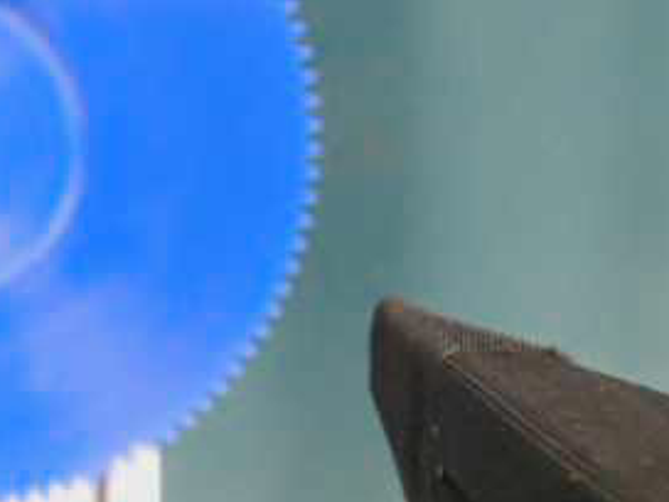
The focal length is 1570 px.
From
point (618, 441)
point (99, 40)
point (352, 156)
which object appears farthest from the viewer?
point (352, 156)

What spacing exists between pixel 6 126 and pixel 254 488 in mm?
121

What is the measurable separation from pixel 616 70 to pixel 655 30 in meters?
0.012

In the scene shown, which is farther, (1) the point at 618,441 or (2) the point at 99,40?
(2) the point at 99,40

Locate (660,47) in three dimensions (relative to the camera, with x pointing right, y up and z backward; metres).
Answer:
(0.074, 0.046, -0.368)

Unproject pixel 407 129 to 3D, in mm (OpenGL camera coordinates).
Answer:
(16, 28, -364)

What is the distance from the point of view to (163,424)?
312mm

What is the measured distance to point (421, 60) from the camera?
14.26 inches

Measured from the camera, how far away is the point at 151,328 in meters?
0.308

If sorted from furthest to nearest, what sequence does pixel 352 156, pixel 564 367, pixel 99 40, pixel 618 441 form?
pixel 352 156 > pixel 99 40 > pixel 564 367 > pixel 618 441

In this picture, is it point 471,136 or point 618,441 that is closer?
point 618,441

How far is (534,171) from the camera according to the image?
369 mm

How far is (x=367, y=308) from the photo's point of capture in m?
0.369

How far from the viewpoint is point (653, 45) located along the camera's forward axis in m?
0.368

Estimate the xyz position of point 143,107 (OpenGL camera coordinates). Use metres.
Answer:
(-0.037, 0.028, -0.301)

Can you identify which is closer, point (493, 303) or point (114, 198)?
point (114, 198)

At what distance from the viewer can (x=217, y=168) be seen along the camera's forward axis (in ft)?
0.999

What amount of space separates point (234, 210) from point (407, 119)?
0.071 metres

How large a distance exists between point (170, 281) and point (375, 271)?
7.4 cm

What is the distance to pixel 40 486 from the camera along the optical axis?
312 millimetres

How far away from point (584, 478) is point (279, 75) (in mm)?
202

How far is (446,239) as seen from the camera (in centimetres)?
36.8

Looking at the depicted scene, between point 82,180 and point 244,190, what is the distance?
32mm
